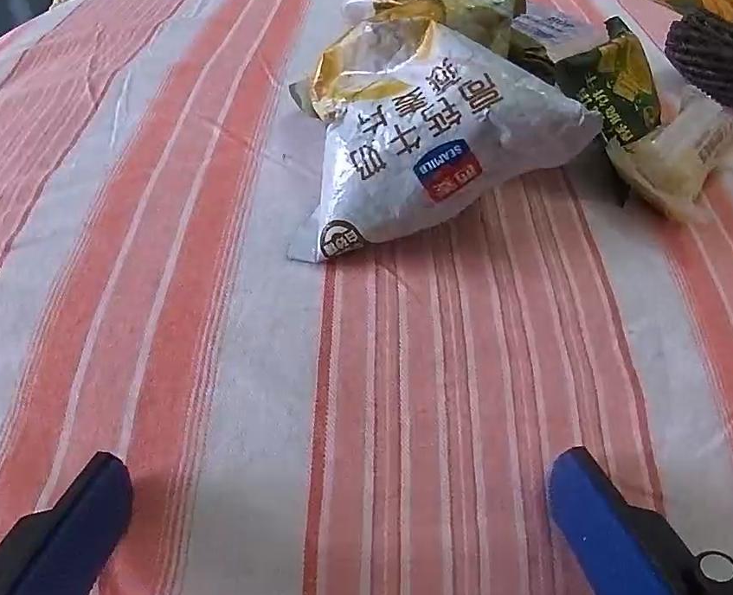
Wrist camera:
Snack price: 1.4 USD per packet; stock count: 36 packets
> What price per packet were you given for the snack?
The price I was given is 1.4 USD per packet.
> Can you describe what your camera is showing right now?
I see a few snack packets, the most prominent one mostly white with Chinese writing, lying on a striped cloth, with the two blue and black tips of a gripper at the bottom of the view.
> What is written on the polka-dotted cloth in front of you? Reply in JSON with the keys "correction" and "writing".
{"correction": "The cloth is striped, not polka-dotted.", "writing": null}
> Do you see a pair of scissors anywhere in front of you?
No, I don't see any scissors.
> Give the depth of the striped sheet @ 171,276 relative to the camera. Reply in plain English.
Depth: 14.5 cm.
